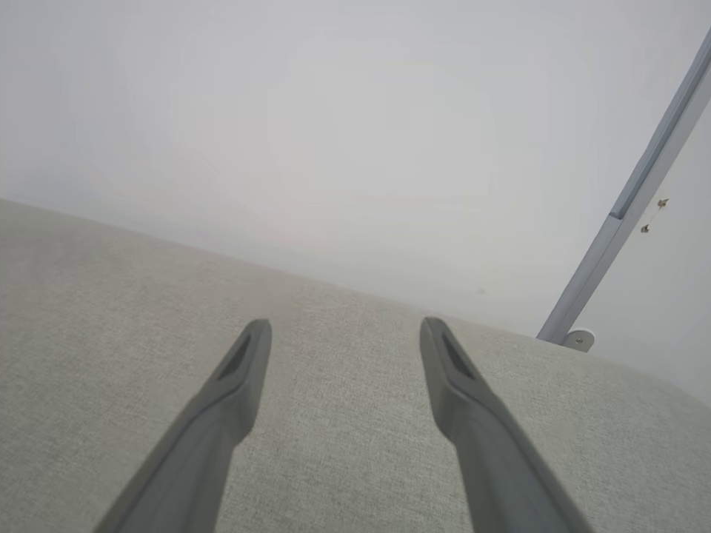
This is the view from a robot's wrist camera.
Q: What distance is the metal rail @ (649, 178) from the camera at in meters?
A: 0.479
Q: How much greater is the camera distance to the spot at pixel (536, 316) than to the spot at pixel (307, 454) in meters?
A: 0.332
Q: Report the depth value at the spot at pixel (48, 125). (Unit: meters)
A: 0.533
